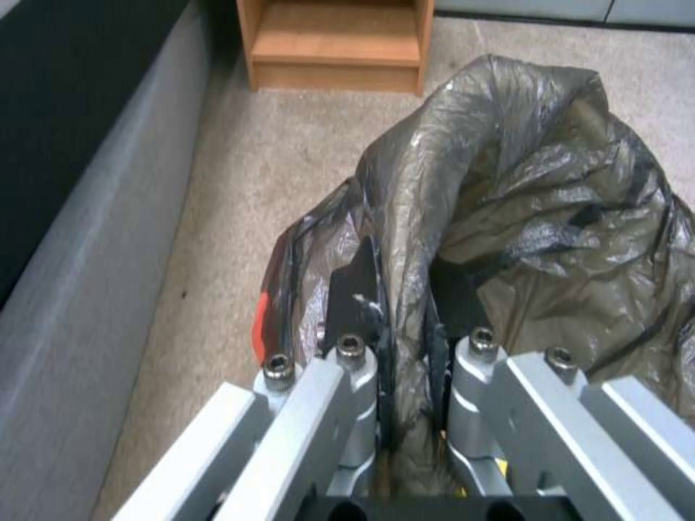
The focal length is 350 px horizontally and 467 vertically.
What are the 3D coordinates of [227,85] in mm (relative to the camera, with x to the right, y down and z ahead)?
(-277, -311, 822)

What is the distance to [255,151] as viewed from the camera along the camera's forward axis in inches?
28.12

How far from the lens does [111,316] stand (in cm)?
42.2

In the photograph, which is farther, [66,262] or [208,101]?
[208,101]

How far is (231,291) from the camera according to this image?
0.56 meters

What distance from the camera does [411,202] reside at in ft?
0.39

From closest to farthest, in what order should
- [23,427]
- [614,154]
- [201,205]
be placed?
[614,154]
[23,427]
[201,205]

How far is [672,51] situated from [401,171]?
1245mm

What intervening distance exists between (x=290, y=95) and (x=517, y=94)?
725mm

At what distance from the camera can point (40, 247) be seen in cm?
34.3

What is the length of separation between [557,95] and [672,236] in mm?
115

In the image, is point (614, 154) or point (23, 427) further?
point (23, 427)

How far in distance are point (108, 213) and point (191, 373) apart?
0.19 meters

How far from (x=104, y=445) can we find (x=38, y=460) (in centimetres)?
9.5

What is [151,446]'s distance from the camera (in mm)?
444

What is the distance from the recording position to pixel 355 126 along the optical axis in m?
0.76

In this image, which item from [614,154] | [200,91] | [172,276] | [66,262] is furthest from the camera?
[200,91]

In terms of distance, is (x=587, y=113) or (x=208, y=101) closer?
(x=587, y=113)

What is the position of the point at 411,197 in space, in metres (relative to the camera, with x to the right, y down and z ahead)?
(0.022, -0.017, 0.121)

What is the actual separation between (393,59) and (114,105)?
0.55 metres

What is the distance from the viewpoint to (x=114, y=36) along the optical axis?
0.42 metres

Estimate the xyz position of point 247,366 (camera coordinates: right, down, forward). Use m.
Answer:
(-0.136, 0.107, 0.490)

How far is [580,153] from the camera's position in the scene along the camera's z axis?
0.619 feet
